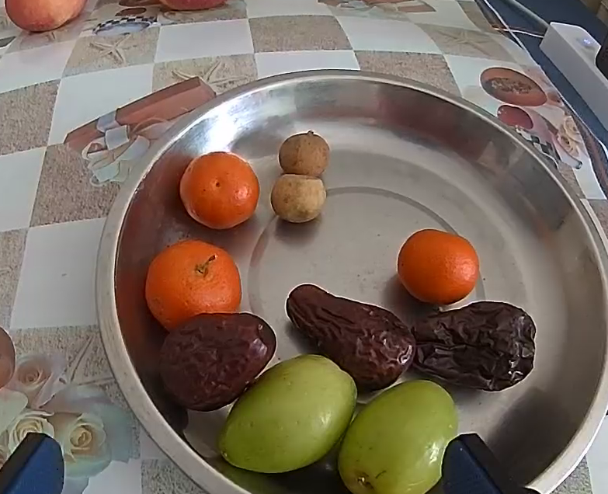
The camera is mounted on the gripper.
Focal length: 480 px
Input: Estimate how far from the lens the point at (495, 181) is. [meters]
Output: 0.25 meters
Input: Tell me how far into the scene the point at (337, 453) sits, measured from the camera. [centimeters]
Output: 16 centimeters
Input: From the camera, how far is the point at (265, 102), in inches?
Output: 10 inches
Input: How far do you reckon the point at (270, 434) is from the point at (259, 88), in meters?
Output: 0.17 meters
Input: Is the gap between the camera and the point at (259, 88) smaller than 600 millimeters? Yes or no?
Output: Yes
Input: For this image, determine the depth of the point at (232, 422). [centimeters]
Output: 15 centimeters
